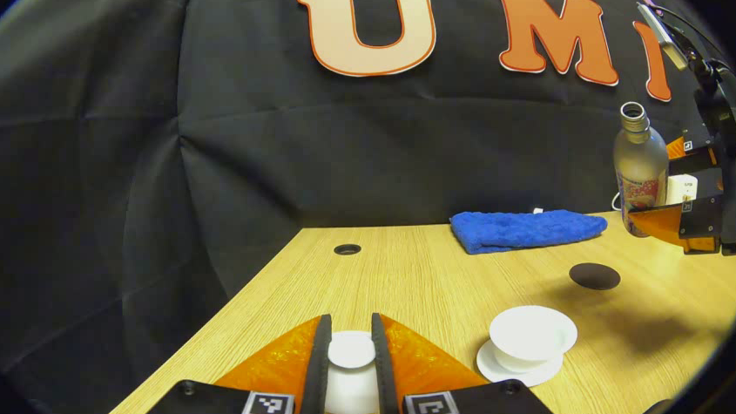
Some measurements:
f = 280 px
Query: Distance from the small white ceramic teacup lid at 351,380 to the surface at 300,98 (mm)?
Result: 605 mm
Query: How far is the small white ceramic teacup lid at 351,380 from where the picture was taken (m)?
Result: 0.095 m
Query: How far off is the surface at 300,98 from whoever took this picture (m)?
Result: 0.565 m
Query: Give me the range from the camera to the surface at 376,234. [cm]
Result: 64.4 cm
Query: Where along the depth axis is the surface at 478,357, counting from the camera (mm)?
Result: 216 mm
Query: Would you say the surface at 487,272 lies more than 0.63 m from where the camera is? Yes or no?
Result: No
